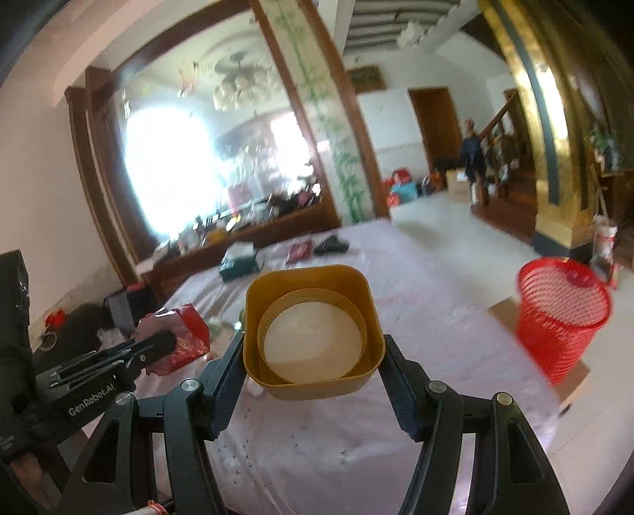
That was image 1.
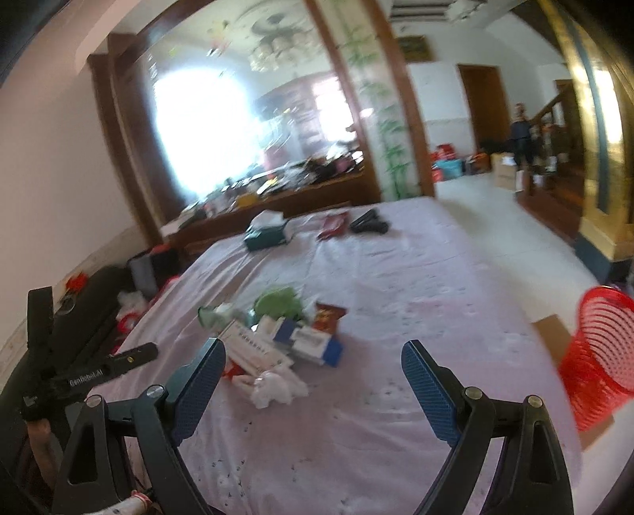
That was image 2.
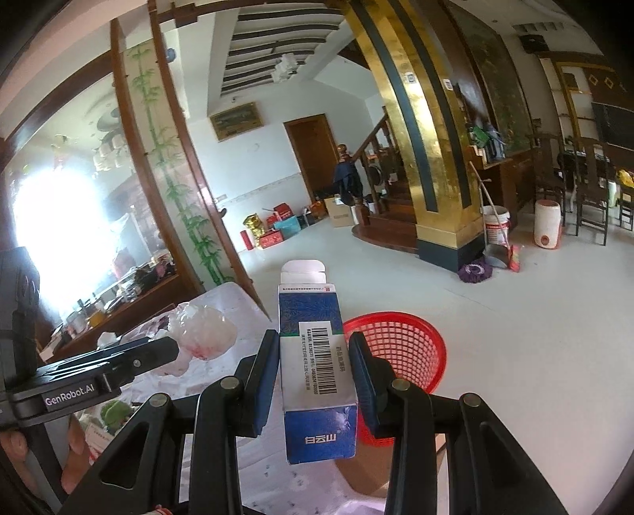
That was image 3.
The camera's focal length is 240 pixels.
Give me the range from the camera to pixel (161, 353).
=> The estimated depth of pixel (161, 353) from the camera is 5.5 inches.
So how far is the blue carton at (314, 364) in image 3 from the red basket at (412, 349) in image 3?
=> The real-world distance between the blue carton at (314, 364) in image 3 and the red basket at (412, 349) in image 3 is approximately 13.7 inches.
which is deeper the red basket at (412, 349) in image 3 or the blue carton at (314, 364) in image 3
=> Of the red basket at (412, 349) in image 3 and the blue carton at (314, 364) in image 3, the camera is farther from the red basket.
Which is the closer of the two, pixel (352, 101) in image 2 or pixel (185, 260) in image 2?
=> From the camera's viewpoint, the closer of pixel (352, 101) in image 2 and pixel (185, 260) in image 2 is pixel (352, 101) in image 2.
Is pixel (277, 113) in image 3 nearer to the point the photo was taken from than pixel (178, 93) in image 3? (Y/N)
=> N
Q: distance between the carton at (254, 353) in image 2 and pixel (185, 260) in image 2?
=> Taking depth into account, the carton at (254, 353) in image 2 and pixel (185, 260) in image 2 are 52.9 inches apart.
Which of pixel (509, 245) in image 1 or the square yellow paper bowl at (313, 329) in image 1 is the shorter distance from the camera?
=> Of the square yellow paper bowl at (313, 329) in image 1 and pixel (509, 245) in image 1, the one nearer the lens is the square yellow paper bowl at (313, 329) in image 1.
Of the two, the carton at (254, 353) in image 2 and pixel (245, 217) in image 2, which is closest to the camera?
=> Of the carton at (254, 353) in image 2 and pixel (245, 217) in image 2, nearest the camera position is the carton at (254, 353) in image 2.
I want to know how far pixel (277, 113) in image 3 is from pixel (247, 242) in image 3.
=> The distance of pixel (277, 113) in image 3 from pixel (247, 242) in image 3 is about 106.8 inches.
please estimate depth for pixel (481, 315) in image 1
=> The distance from the camera to pixel (481, 315) in image 1 is 12.1 inches.
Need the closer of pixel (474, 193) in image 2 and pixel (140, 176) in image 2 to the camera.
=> Between pixel (474, 193) in image 2 and pixel (140, 176) in image 2, the one more in the foreground is pixel (140, 176) in image 2.
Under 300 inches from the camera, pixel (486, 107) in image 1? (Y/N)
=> Y
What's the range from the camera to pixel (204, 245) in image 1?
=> From where the picture was taken, pixel (204, 245) in image 1 is about 46.1 inches away.
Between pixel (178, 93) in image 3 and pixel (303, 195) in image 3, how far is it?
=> Measured in 3D, the distance from pixel (303, 195) in image 3 to pixel (178, 93) in image 3 is 123.8 inches.
